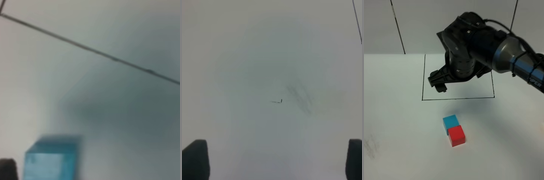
For a straight-on approach to the blue cube at [51, 171], what lateral and vertical repositioning does the gripper need first?
a) left by 5.8 centimeters, up by 7.1 centimeters
b) right by 5.8 centimeters, down by 7.1 centimeters
c) right by 5.8 centimeters, up by 7.1 centimeters
d) left by 5.8 centimeters, down by 7.1 centimeters
d
remaining TCP advance to the blue cube at [51, 171]?
a) 13.7 centimeters
b) 28.6 centimeters
c) 9.5 centimeters
d) 19.8 centimeters
c
